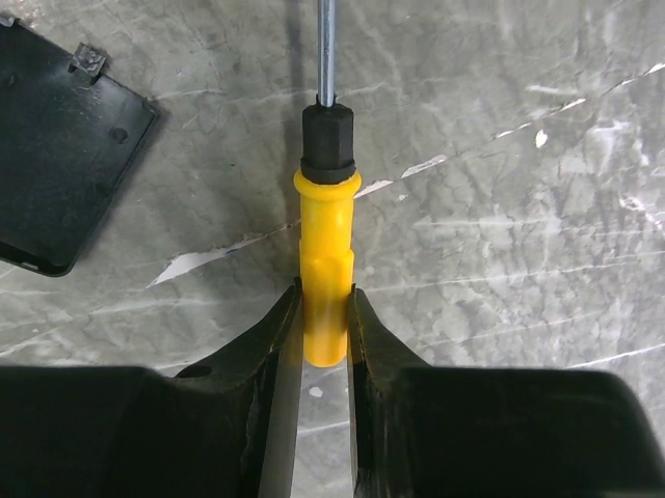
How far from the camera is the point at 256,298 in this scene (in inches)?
5.89

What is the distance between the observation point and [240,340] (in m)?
0.094

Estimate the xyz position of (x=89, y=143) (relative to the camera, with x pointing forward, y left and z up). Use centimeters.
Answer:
(10.6, 6.6, 2.7)

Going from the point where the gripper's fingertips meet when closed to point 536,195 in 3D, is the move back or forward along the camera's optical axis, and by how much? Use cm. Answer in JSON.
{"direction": "forward", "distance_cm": 2.3}

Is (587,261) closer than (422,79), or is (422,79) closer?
(422,79)

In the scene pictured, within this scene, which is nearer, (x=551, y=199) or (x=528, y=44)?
(x=528, y=44)

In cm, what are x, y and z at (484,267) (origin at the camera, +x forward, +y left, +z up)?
(18.2, -6.5, -0.9)

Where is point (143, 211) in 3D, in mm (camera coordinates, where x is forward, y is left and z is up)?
(122, 59, 11)

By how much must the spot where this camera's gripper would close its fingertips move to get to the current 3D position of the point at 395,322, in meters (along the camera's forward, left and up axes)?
(0.031, -0.030, -0.015)

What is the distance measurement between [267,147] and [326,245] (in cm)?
3.5

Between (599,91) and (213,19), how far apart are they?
0.143m

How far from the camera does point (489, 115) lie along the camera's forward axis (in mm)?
146

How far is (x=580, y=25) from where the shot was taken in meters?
0.141

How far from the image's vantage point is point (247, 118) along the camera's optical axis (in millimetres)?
119

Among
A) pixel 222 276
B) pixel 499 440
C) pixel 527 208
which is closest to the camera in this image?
pixel 499 440

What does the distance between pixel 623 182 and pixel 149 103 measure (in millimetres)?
198

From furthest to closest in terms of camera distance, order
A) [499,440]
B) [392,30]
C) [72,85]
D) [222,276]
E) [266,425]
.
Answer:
[222,276], [392,30], [72,85], [266,425], [499,440]

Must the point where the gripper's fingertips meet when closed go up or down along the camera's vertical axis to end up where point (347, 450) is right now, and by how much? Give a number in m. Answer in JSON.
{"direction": "down", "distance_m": 0.089}

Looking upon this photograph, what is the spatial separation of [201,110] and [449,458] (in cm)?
11.0

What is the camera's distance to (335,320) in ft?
0.460

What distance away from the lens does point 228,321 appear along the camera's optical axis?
15.0 cm

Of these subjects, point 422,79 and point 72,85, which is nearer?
point 72,85

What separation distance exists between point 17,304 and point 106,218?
0.039 m

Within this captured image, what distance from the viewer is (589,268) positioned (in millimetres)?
209

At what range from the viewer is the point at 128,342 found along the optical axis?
0.462 ft

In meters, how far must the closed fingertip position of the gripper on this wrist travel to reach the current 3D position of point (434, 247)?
0.051

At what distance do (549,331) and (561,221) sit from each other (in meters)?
0.071
